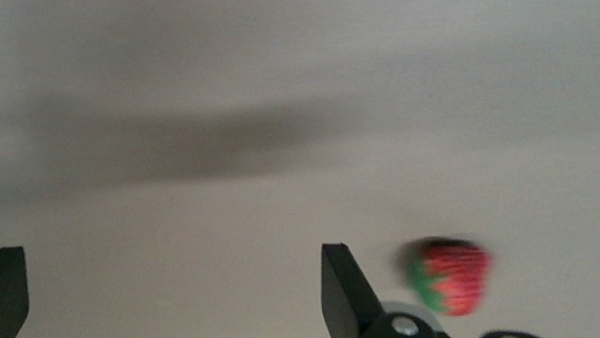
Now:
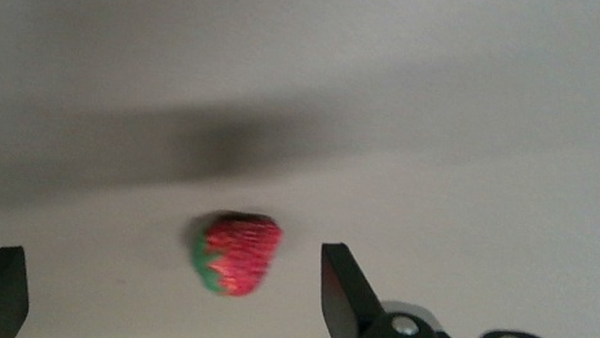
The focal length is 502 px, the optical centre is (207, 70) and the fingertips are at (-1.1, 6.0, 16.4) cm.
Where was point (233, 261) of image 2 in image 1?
[455, 283]
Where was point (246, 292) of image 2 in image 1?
[465, 312]
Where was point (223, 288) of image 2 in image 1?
[445, 308]
